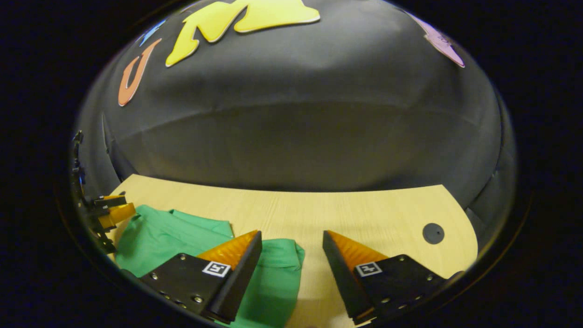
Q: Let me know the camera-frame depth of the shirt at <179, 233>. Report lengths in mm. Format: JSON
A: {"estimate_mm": 177}
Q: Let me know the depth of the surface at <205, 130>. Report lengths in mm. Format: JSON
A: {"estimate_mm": 248}
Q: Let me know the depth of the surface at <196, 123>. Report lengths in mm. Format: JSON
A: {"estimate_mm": 242}
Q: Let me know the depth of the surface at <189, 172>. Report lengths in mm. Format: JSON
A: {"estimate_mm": 318}
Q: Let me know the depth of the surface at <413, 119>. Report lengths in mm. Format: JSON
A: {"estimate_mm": 181}
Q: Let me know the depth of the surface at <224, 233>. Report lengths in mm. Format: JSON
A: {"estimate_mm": 187}
